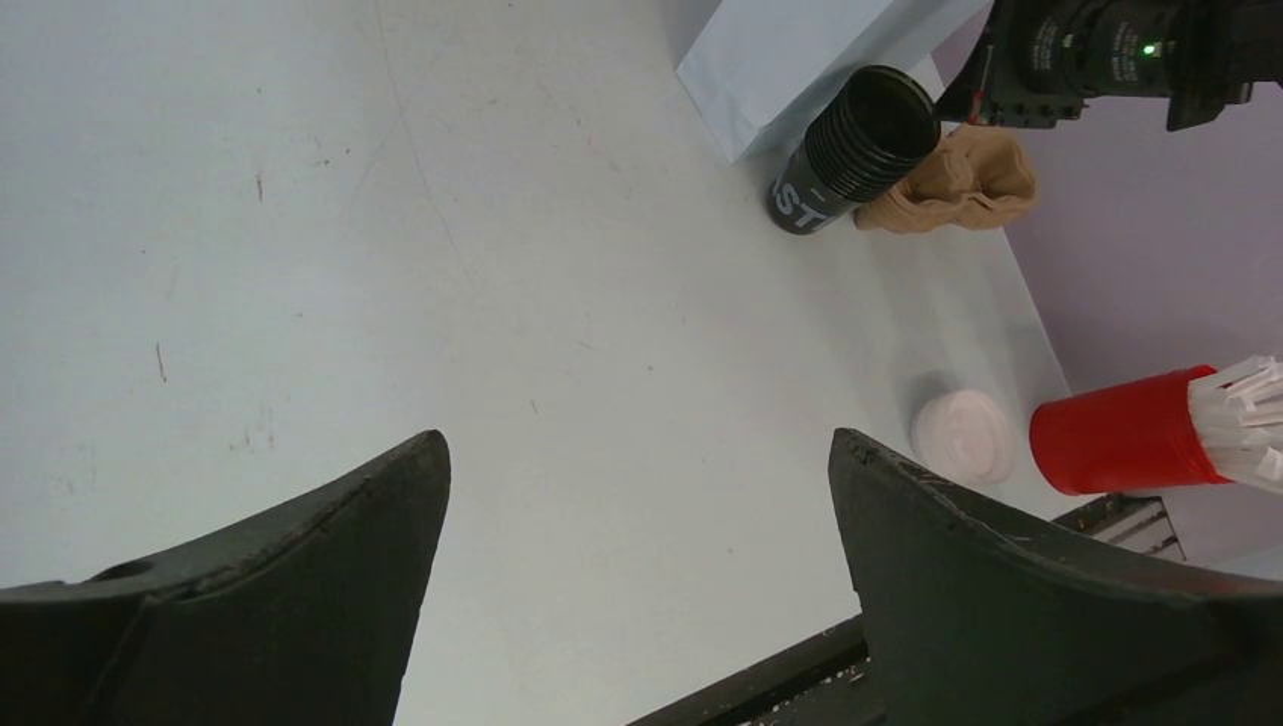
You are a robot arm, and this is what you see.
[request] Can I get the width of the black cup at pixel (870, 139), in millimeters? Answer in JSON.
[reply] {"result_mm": 85}
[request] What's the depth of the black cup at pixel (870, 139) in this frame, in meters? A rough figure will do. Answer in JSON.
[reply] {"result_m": 0.52}
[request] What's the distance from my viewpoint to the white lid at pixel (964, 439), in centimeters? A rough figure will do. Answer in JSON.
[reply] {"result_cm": 62}
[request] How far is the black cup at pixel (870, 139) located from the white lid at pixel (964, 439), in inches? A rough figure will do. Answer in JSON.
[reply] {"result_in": 12}
